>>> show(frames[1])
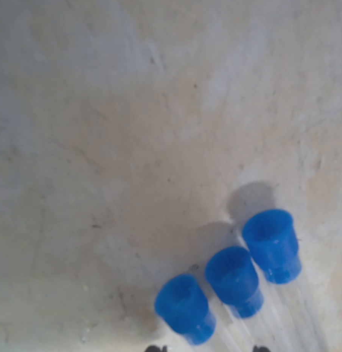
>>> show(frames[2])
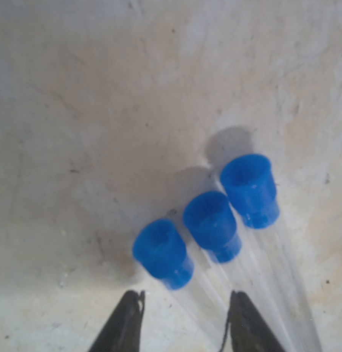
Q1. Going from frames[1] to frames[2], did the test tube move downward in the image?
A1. no

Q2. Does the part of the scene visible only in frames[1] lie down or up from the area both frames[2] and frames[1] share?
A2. up

